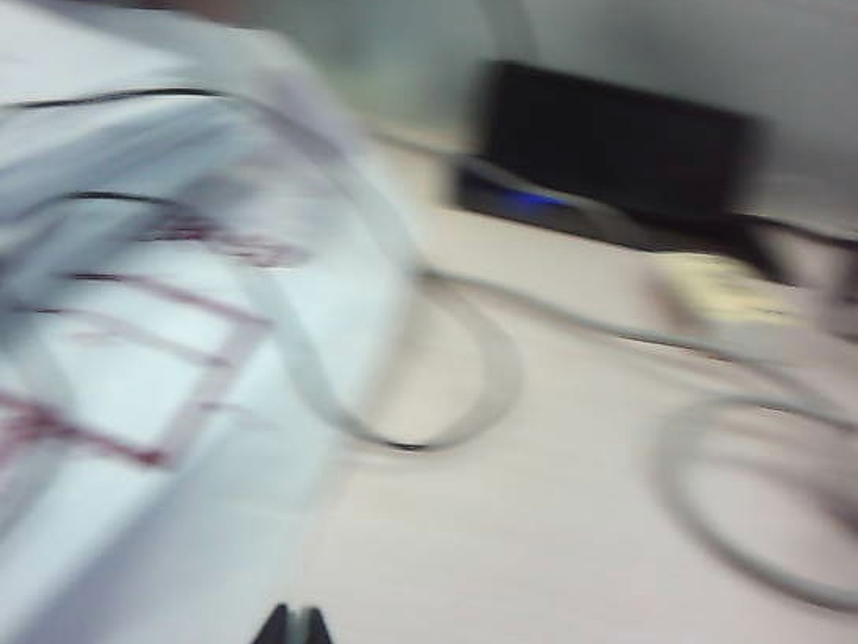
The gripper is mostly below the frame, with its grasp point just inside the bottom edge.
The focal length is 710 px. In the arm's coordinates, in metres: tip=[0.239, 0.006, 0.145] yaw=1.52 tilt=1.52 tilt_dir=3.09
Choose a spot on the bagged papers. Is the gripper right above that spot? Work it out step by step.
Bagged papers: pixel (55, 267)
Spot straight below the gripper: below the image
Gap right in the image: about -0.117 m
Gap up in the image: about 0.209 m
Image right, in the arm's axes = (cos(yaw), sin(yaw)) = (cos(1.52), sin(1.52)) = (0.051, 0.999)
Image up, in the arm's axes = (-sin(yaw), cos(yaw)) = (-0.999, 0.051)
Move = gap right * image right + gap up * image up = -0.117 * (0.051, 0.999) + 0.209 * (-0.999, 0.051) = (-0.215, -0.106) m
New position = tip + move = (0.239, 0.006) + (-0.215, -0.106) = (0.024, -0.100) m
Distance to move = sqrt((-0.215)^2 + (-0.106)^2) = 0.240 m
Lined up (within 0.02 m)? 0.240 >= 0.02, so no
